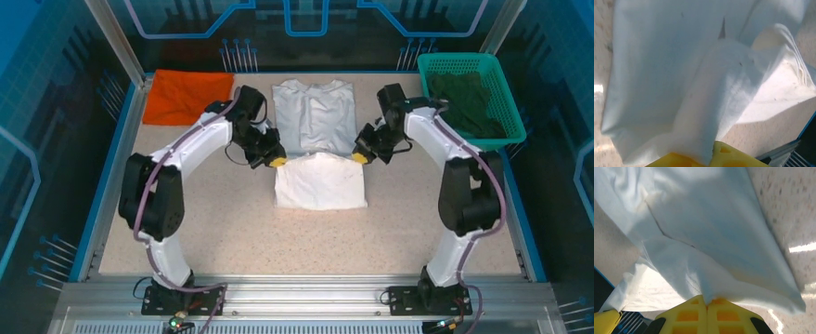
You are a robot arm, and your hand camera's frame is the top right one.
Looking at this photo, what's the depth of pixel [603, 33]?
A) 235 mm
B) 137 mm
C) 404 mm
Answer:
B)
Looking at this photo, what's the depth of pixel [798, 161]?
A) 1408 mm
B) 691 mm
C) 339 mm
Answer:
B)
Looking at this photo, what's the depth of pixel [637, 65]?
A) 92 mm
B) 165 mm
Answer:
B)
